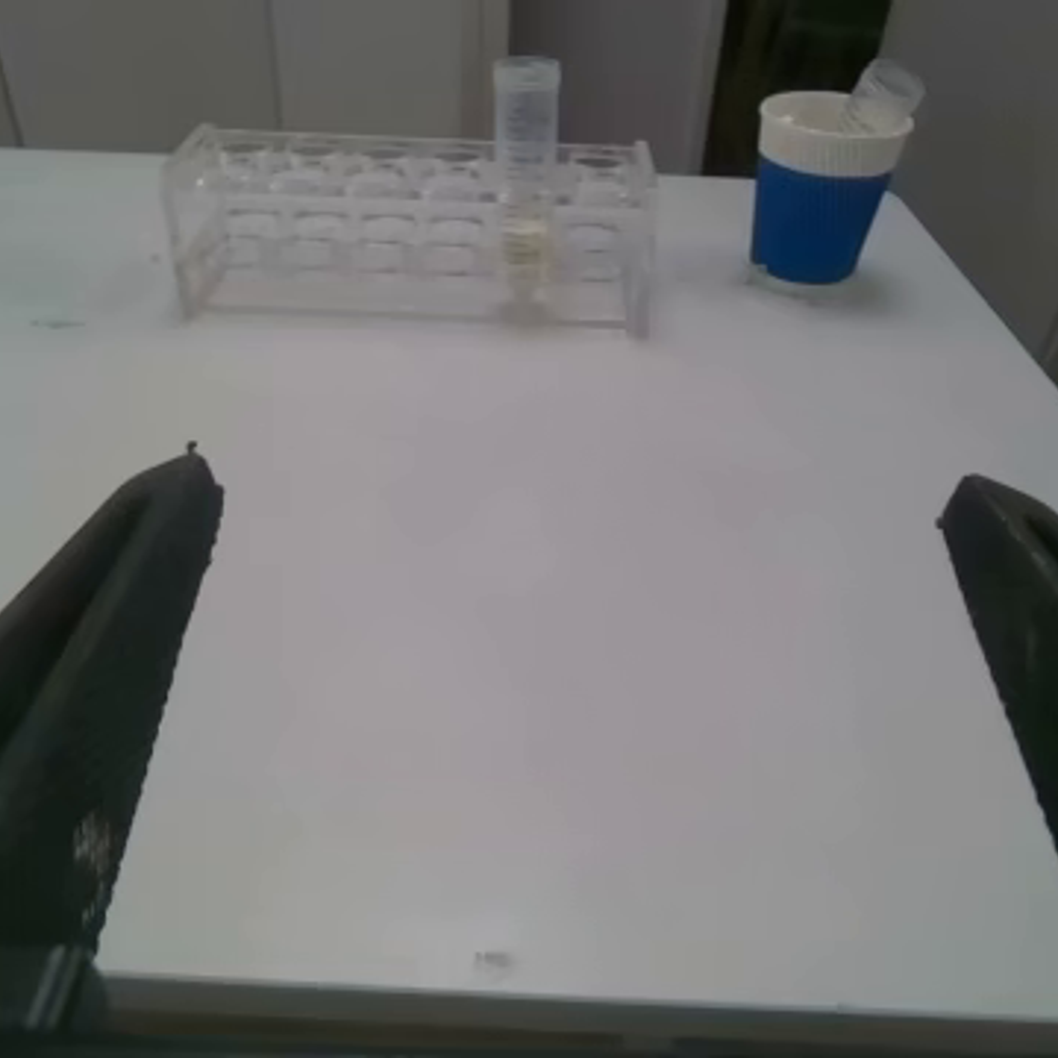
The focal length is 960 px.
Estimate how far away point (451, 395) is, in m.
0.437
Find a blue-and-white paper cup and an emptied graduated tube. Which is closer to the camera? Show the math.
Blue-and-white paper cup: at (824, 171), depth ≈ 47.9 cm
Emptied graduated tube: at (524, 72), depth ≈ 42.9 cm
Comparison: 42.9 < 47.9
Closer: emptied graduated tube
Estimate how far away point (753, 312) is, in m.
0.509
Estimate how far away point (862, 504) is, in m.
0.383
